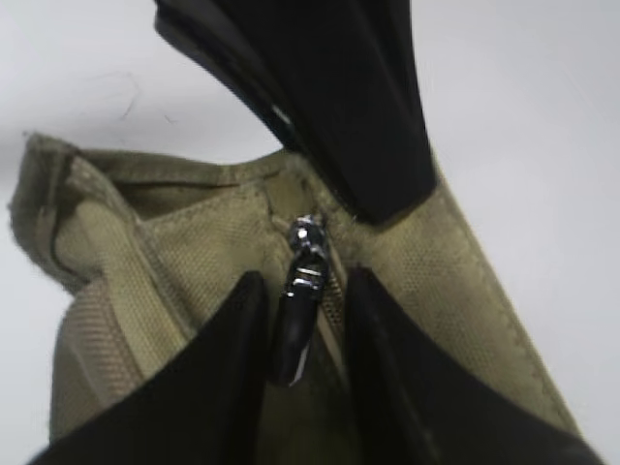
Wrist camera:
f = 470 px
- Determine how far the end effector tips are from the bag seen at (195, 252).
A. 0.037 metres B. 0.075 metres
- A.
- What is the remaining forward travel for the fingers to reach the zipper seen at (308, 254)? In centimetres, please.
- 1.5 centimetres.
